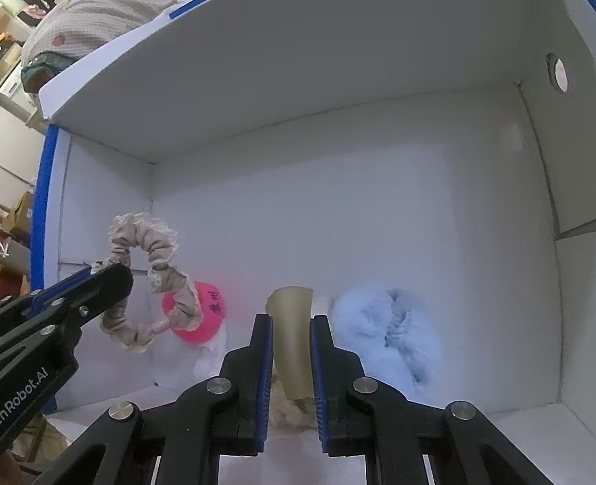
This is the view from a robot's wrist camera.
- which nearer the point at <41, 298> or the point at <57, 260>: the point at <41, 298>
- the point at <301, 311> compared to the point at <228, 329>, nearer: the point at <301, 311>
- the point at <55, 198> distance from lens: 18.4 cm
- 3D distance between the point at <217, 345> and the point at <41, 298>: 13.1 cm
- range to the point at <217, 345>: 21.9 cm
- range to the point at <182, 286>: 17.2 cm
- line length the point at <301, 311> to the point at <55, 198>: 19.6 cm
